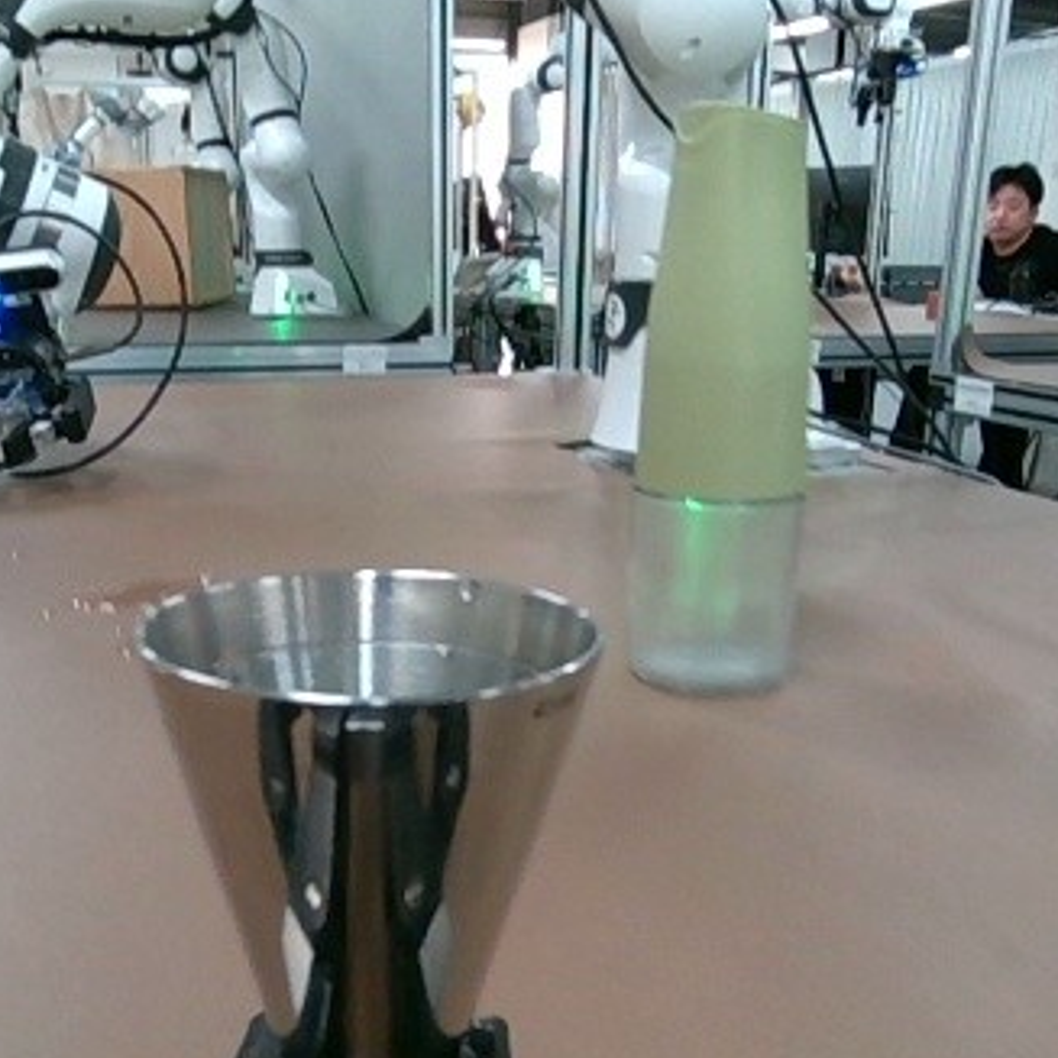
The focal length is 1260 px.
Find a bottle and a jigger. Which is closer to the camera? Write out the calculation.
Bottle: pixel (726, 363), depth: about 49.1 cm
Jigger: pixel (367, 726), depth: about 10.9 cm
Depths: 10.9 < 49.1
Answer: jigger
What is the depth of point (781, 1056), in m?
0.295
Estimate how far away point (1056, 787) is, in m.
0.441
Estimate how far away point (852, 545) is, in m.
0.793
